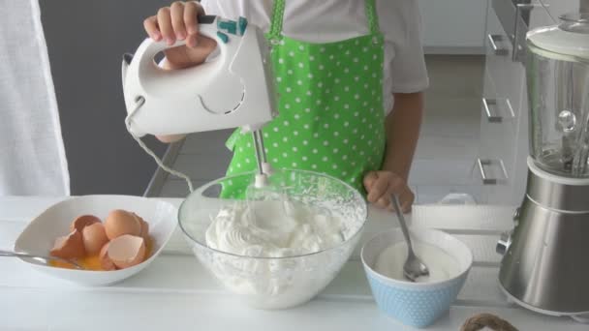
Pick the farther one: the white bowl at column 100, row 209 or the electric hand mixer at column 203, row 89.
The white bowl
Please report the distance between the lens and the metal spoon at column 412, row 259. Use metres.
1.51 m
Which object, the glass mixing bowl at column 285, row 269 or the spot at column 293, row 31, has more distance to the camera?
The spot at column 293, row 31
